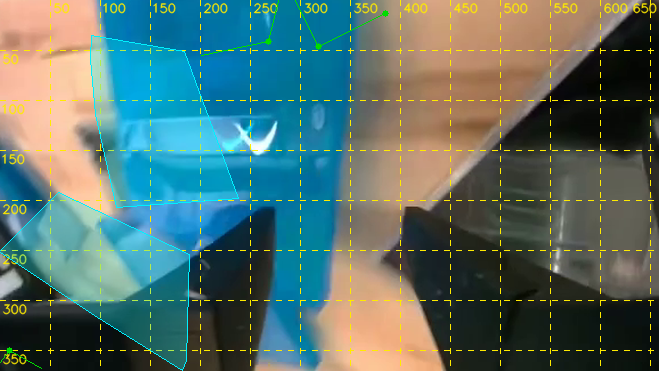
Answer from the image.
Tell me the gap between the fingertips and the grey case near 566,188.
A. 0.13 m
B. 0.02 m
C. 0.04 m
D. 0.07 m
D
